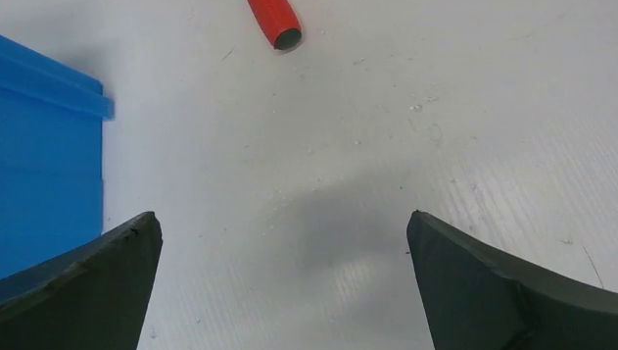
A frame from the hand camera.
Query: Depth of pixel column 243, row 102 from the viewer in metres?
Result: 0.278 metres
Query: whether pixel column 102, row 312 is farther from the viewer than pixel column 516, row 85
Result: no
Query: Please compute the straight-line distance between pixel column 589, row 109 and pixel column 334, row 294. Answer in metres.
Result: 0.171 metres
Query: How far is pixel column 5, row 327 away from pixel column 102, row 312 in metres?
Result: 0.036 metres
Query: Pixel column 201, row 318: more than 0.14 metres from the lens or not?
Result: yes
